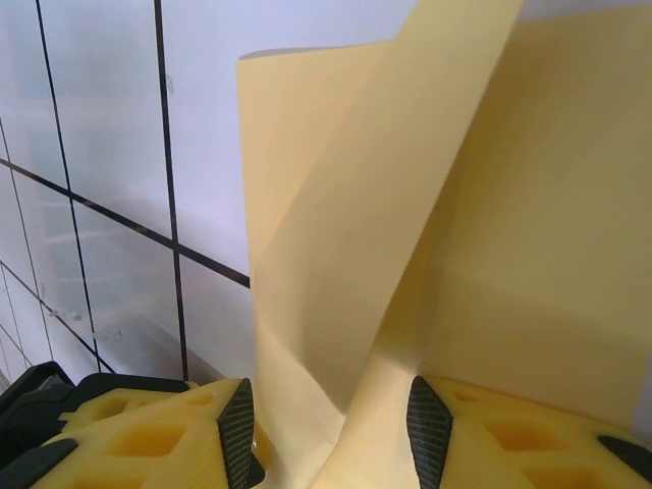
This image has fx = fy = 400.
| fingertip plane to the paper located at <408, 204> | 0.9 cm |
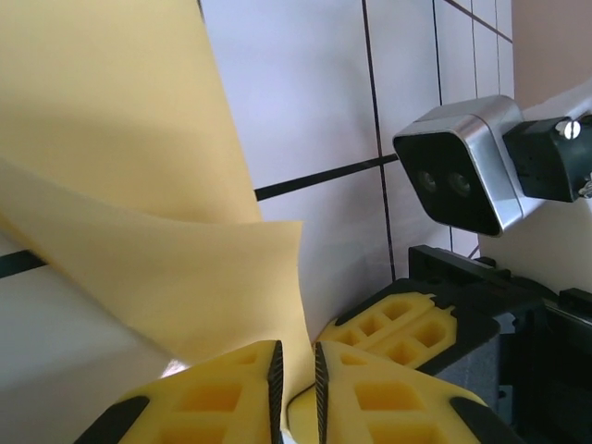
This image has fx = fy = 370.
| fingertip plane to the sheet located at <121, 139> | 1.6 cm |
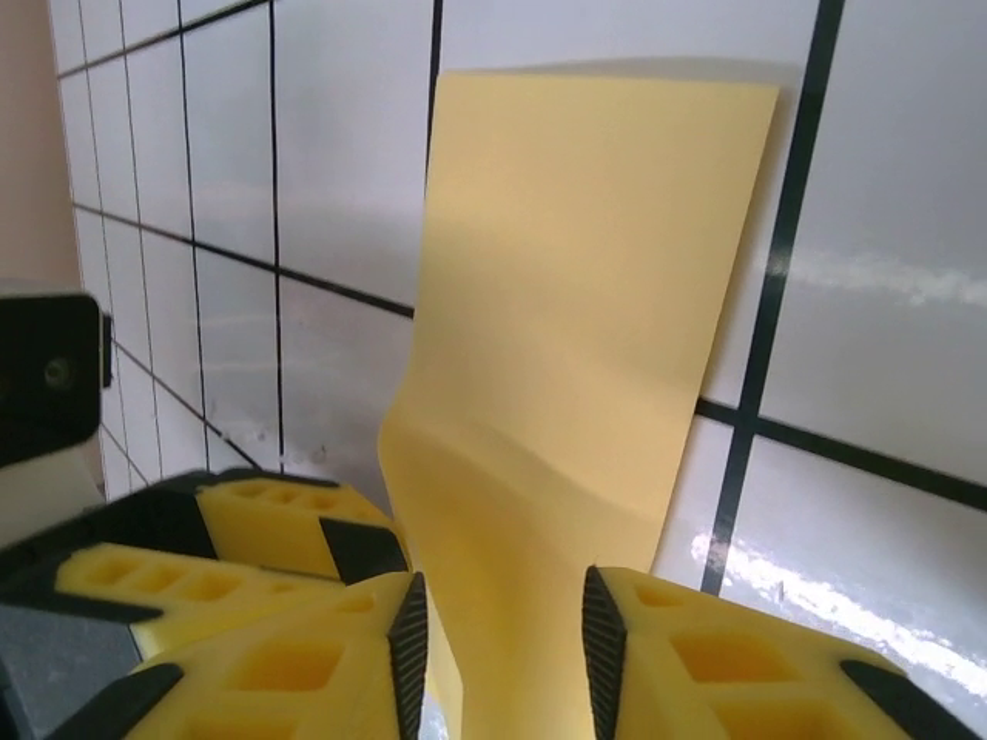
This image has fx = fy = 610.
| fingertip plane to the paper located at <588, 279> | 6.3 cm |
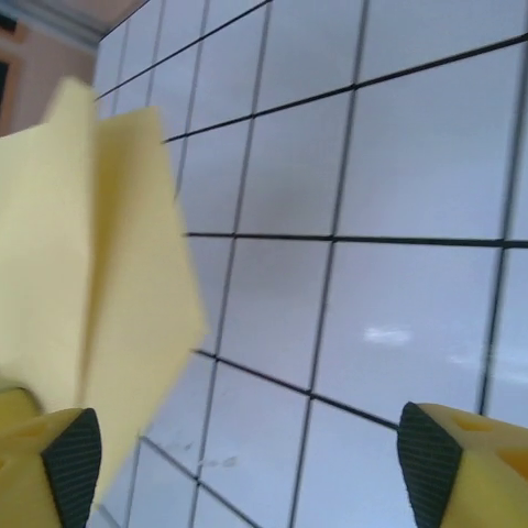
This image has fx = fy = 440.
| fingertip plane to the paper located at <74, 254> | 8.5 cm |
